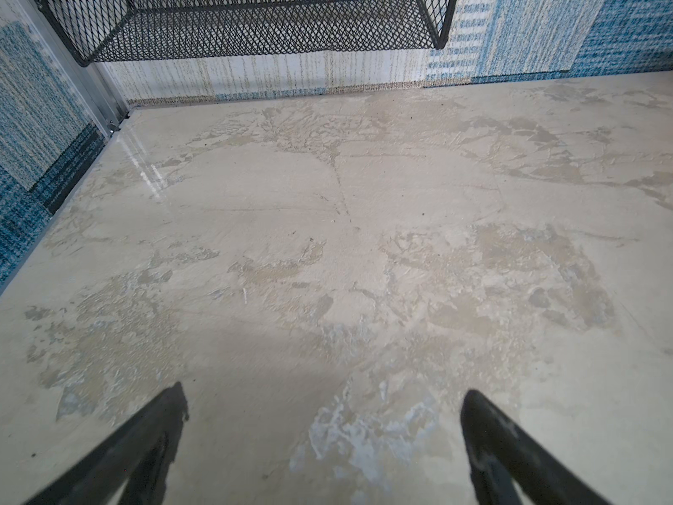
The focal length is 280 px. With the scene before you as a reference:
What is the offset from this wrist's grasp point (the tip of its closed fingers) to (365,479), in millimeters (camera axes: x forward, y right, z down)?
(44, 20, 53)

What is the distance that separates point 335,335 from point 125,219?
0.21 metres

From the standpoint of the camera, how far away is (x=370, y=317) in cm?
18.5

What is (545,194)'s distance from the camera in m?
0.25

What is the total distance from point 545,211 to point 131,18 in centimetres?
45.0

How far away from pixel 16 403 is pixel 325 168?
264 millimetres

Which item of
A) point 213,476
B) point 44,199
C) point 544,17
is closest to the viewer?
point 213,476

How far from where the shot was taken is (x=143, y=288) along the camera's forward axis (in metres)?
0.20

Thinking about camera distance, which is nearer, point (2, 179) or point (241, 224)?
point (241, 224)

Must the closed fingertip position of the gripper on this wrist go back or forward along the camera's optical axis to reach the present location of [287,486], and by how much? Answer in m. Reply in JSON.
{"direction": "forward", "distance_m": 0.042}

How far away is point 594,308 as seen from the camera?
0.615 ft

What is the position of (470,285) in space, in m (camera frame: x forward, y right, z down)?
(0.198, 0.091, 0.020)

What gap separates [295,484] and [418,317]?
0.354 feet

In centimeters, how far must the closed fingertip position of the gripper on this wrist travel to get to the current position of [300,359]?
7.8

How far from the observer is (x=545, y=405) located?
15.7 centimetres

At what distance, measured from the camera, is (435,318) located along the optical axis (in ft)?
0.61

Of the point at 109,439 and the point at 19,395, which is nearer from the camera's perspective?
the point at 109,439

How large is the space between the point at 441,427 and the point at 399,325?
0.176 ft

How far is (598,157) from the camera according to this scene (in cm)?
27.3

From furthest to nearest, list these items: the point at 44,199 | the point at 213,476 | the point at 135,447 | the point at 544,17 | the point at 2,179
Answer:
the point at 544,17, the point at 44,199, the point at 2,179, the point at 213,476, the point at 135,447

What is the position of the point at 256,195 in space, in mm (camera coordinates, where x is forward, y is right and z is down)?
(253, -74, -49)

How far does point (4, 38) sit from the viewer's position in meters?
0.26

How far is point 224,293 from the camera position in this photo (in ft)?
0.65

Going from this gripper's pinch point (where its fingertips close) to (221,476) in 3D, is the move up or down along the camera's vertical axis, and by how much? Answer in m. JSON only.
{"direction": "down", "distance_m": 0.055}

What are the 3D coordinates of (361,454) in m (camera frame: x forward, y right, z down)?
(0.144, 0.012, 0.094)

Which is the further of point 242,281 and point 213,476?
point 242,281

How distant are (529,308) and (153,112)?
1.432ft
